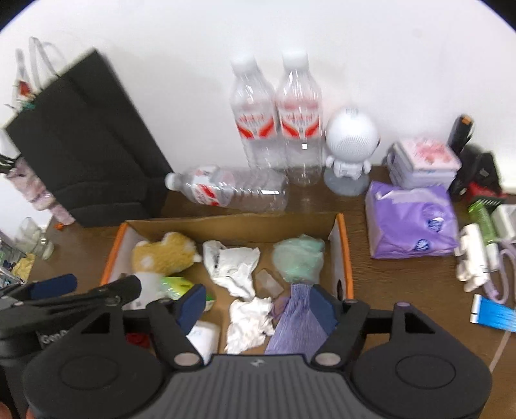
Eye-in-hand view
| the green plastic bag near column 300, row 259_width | 0.063 m. |
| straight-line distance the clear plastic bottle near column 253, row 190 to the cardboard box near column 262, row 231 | 0.065 m. |
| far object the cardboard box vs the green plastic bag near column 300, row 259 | The cardboard box. |
